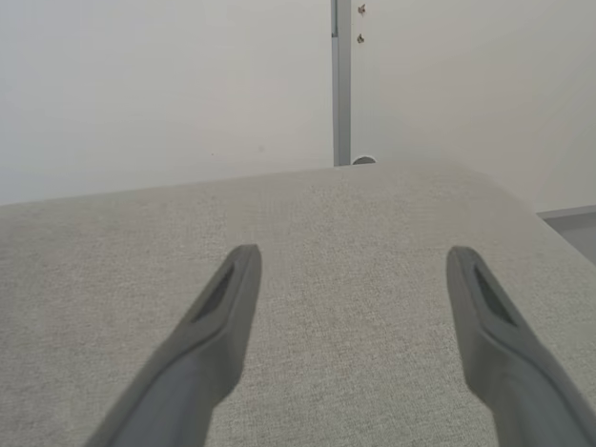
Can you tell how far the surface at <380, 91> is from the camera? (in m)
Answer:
0.678 meters.
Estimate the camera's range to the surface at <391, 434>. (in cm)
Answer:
22.9 centimeters.
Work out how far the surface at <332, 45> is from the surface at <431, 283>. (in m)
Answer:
0.365 meters.
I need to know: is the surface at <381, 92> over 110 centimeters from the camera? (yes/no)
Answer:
No.
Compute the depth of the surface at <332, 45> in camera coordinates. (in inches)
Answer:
22.3 inches.
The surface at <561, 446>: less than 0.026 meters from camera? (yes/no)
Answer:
No.
